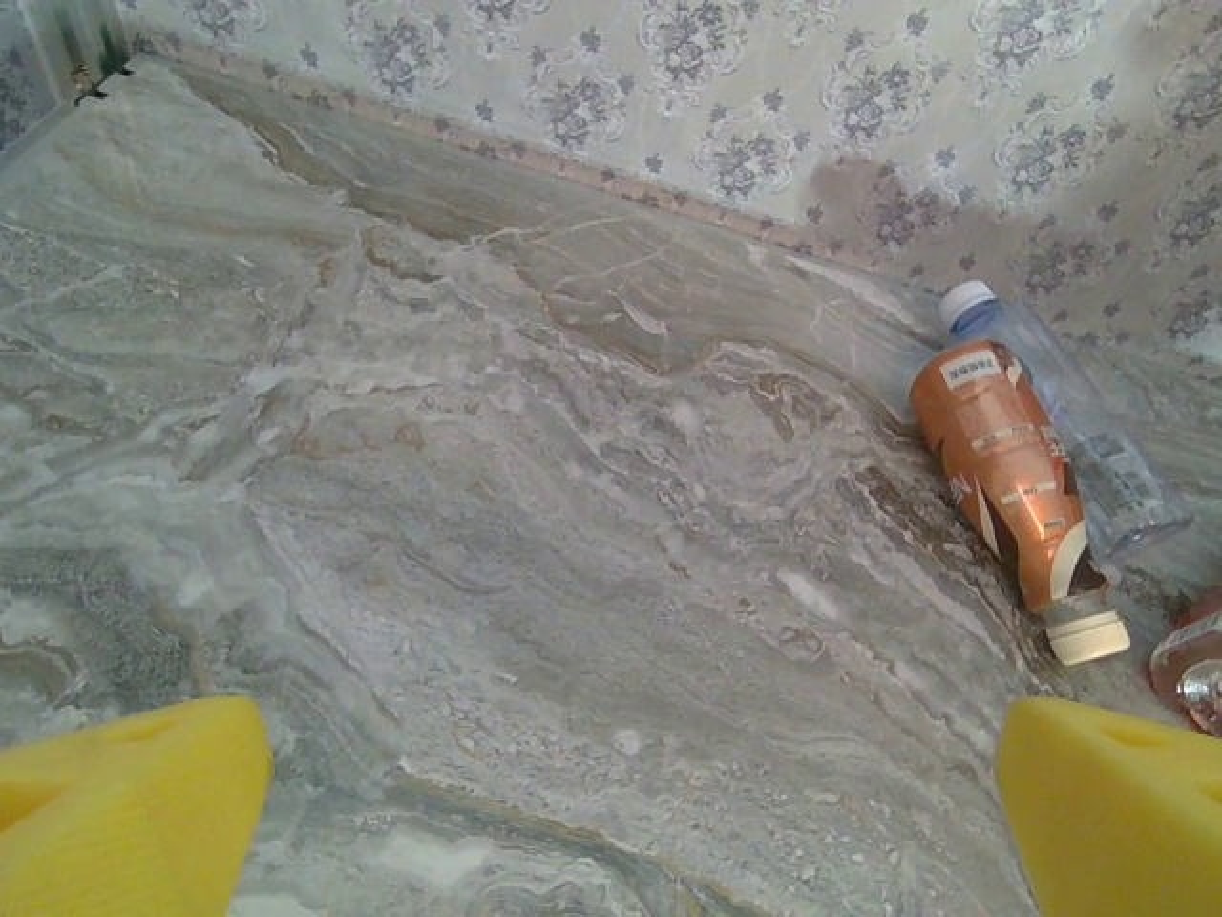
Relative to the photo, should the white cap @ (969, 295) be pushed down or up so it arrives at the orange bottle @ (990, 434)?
Down
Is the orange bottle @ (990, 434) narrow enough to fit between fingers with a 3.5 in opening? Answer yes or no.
Yes
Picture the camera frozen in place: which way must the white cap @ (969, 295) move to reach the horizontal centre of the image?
Left
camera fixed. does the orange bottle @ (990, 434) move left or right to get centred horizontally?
Left
